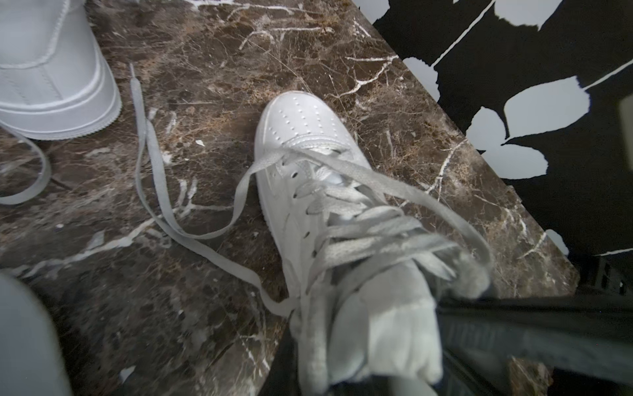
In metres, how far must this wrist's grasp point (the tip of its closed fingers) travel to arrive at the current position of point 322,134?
0.115

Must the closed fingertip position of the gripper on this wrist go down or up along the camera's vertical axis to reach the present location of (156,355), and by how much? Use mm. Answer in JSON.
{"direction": "down", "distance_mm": 49}

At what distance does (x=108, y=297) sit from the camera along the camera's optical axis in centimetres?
14.7

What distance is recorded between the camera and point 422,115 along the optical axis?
343 mm

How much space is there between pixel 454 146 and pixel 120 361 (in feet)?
1.397

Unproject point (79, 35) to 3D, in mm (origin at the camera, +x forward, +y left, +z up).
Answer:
(138, 144, 91)

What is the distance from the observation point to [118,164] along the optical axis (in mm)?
178

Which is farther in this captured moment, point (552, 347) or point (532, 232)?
point (532, 232)

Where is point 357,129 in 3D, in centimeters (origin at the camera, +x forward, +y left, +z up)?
(28.5, -6.0, 7.4)

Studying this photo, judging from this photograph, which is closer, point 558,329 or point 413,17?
point 558,329

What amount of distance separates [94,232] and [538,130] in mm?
561

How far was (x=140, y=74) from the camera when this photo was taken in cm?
21.5

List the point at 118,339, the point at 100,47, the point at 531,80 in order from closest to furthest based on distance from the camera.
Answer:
the point at 118,339 < the point at 100,47 < the point at 531,80

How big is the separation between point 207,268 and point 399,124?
29.0cm

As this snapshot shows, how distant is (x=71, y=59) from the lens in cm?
13.2

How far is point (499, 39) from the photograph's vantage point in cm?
34.2

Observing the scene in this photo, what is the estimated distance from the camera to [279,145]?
0.515 ft

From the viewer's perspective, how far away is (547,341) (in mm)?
62

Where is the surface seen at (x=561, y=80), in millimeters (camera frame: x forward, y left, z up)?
(312, -354, 147)

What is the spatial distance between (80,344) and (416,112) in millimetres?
417

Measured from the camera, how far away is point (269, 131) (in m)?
0.167

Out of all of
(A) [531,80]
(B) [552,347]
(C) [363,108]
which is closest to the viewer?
(B) [552,347]

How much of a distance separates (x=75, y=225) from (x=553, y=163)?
23.16 inches

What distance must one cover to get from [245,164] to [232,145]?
0.023 meters

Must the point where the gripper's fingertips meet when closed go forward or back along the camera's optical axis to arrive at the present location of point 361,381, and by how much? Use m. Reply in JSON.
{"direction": "back", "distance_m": 0.036}

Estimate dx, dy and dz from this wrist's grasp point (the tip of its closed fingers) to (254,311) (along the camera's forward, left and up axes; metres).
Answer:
(0.076, 0.043, -0.035)

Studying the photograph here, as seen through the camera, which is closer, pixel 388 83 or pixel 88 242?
pixel 88 242
